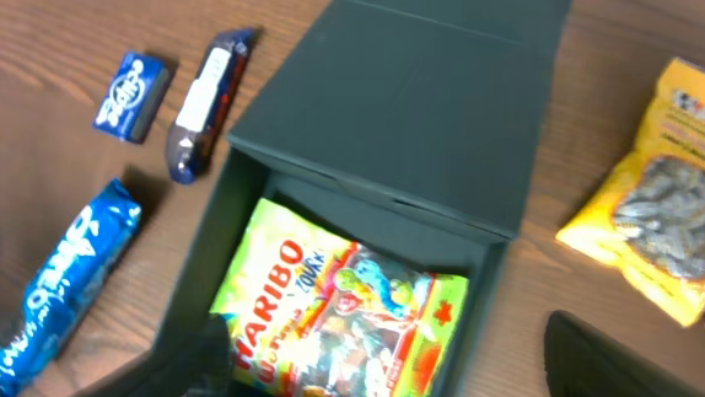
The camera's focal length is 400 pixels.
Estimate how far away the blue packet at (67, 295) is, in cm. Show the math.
Actual size ≈ 4.6 cm
Endpoints: (38, 274), (86, 309)
Size in pixels = √((86 − 38)² + (309 − 274)²) = 59 px
Distance from the camera = focal length × actual size / size in pixels = 400 × 4.6 / 59 = 31.2 cm
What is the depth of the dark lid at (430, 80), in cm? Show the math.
Actual size ≈ 19.8 cm
Endpoints: (298, 47), (543, 108)
Size in pixels = √((543 − 298)² + (108 − 47)²) = 252 px
Distance from the camera = focal length × actual size / size in pixels = 400 × 19.8 / 252 = 31.4 cm
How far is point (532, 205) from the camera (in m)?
0.318
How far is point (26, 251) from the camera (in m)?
0.360
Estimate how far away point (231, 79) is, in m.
0.346
